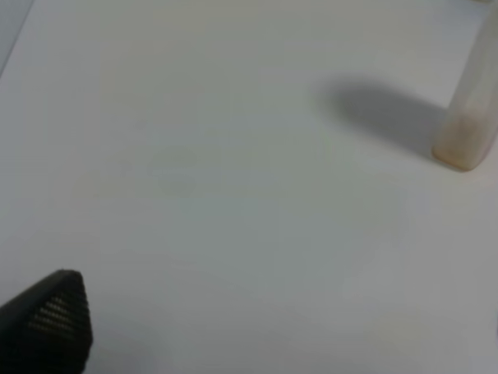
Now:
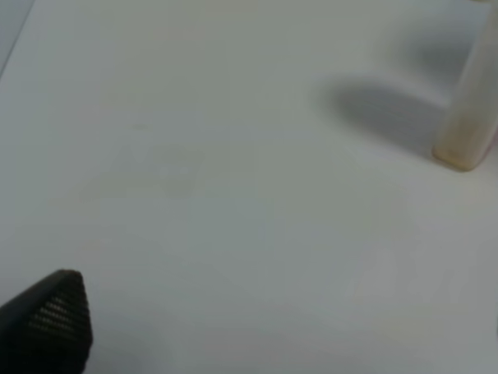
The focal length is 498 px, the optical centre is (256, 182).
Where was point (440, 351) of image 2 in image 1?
[438, 351]
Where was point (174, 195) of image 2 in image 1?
[174, 195]
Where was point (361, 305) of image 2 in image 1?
[360, 305]
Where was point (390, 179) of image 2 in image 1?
[390, 179]
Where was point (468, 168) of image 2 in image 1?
[468, 167]
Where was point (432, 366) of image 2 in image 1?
[431, 366]
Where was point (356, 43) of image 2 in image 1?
[356, 44]
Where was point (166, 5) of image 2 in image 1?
[167, 6]
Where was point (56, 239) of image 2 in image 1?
[56, 239]
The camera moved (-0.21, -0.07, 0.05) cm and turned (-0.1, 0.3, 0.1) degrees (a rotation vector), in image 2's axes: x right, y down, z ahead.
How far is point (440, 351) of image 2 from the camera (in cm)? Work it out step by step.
Same point in image 1: (438, 351)
Lens distortion: small
Corrected for the turn = (438, 351) rotated by (0.1, -0.3, -0.1) degrees = (435, 349)
Shift in x = 435 - 440 = -5 px, too small to triangulate
Depth ≈ 29.7 cm
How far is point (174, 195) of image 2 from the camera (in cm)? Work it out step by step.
Same point in image 1: (174, 195)
Lens distortion: small
Corrected for the turn = (174, 195) rotated by (0.1, -0.3, -0.1) degrees = (171, 194)
Shift in x = 171 - 174 = -3 px, too small to triangulate
Depth ≈ 37.6 cm
